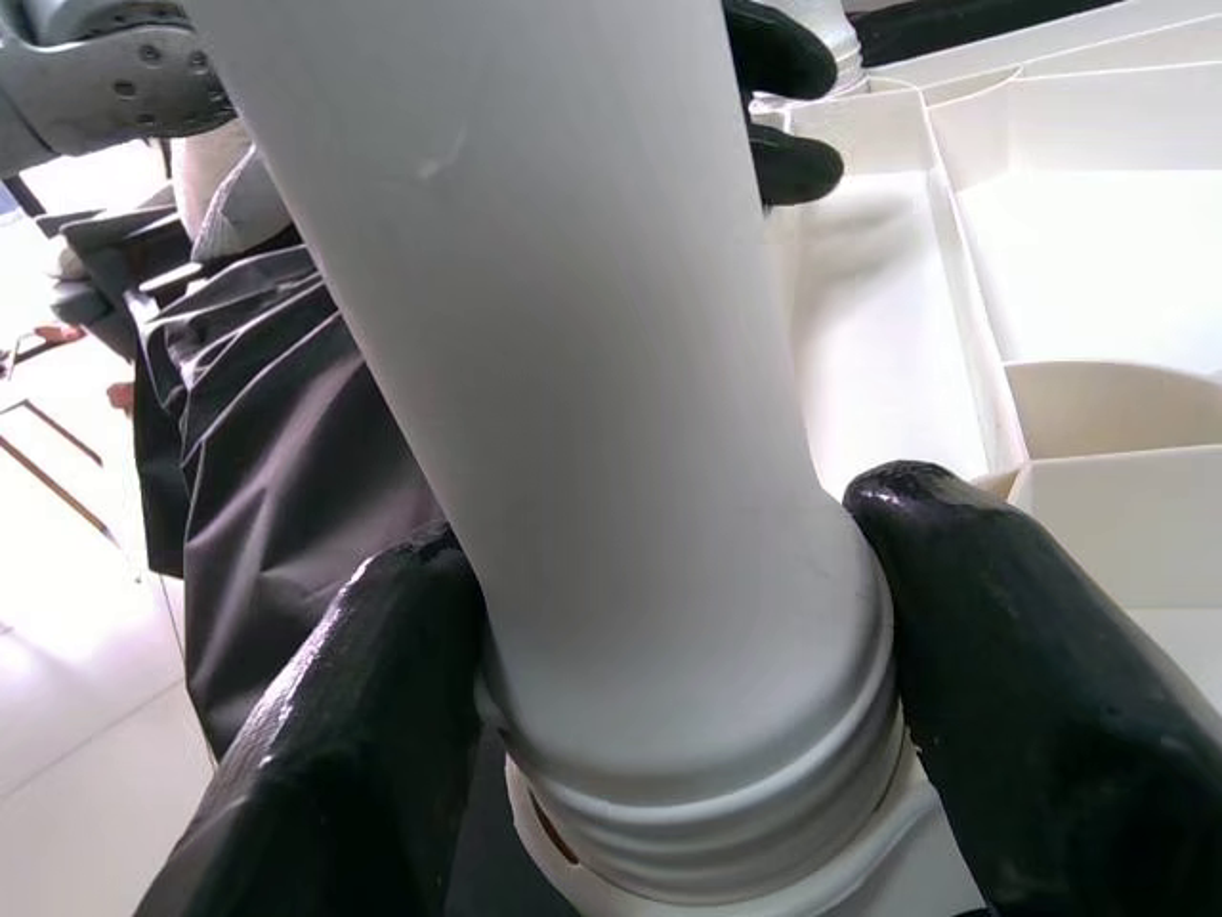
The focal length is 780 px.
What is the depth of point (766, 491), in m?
0.067
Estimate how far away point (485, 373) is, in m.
0.059
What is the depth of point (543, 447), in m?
0.061
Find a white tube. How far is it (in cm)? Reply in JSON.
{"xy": [516, 182], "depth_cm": 5.3}
